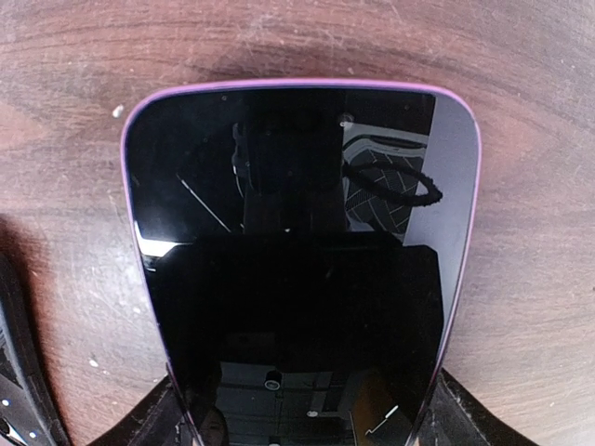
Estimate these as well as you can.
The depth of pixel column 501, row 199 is 7.7 centimeters.
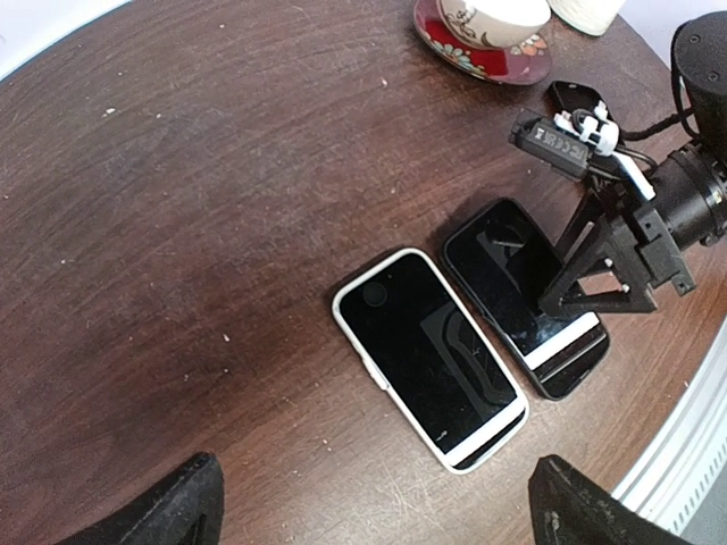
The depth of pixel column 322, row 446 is 23.3 centimeters.
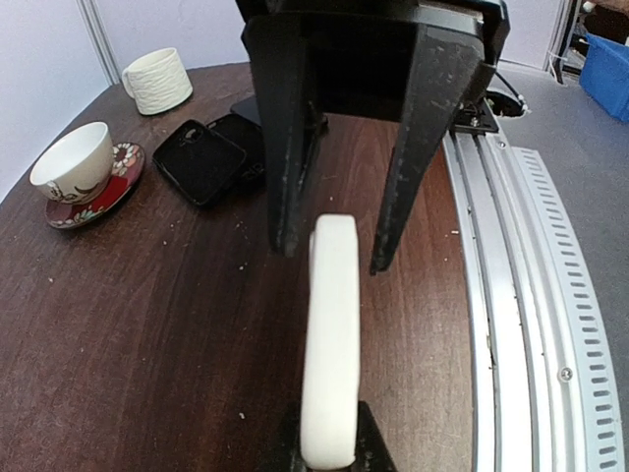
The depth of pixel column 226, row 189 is 31.6 centimeters.
